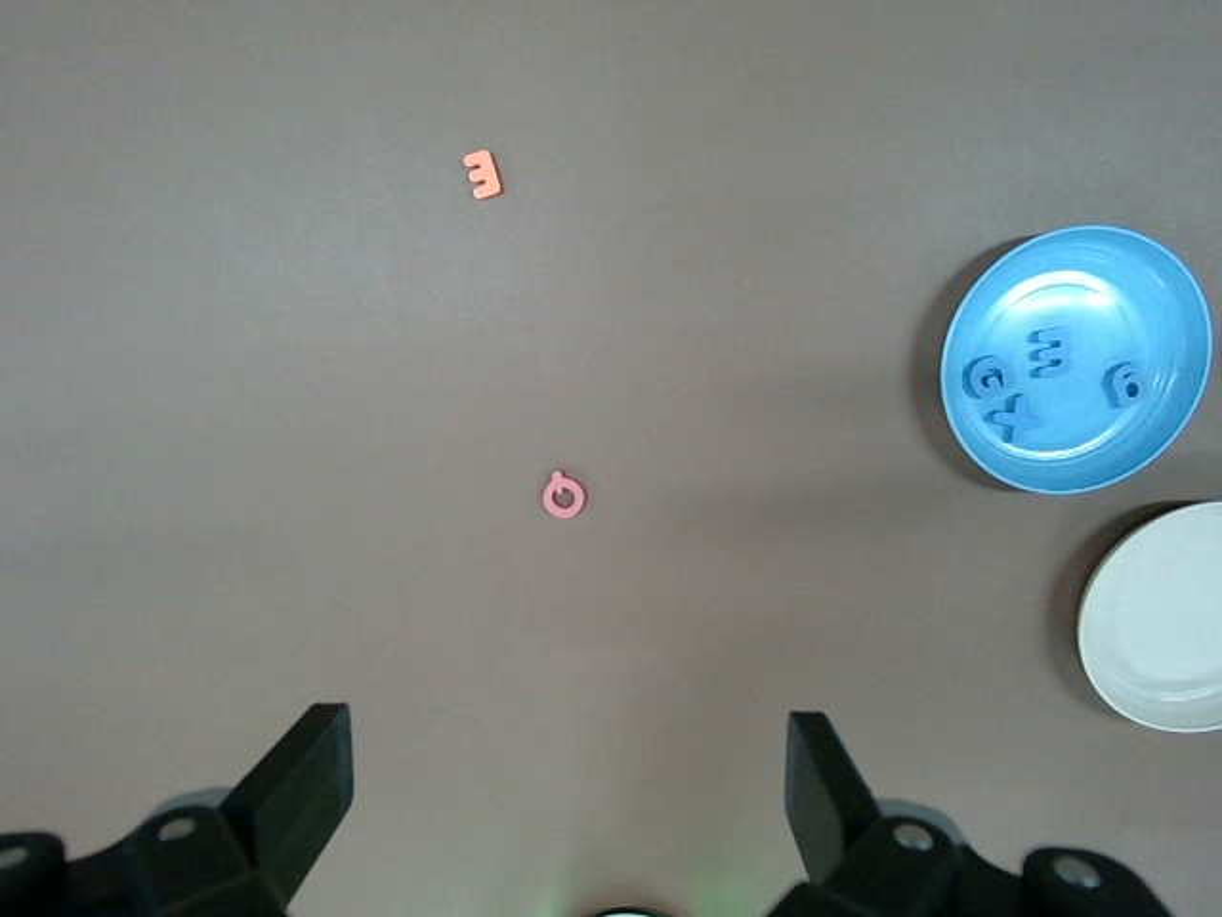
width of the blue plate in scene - 19.9 cm.
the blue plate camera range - 56.5 cm.
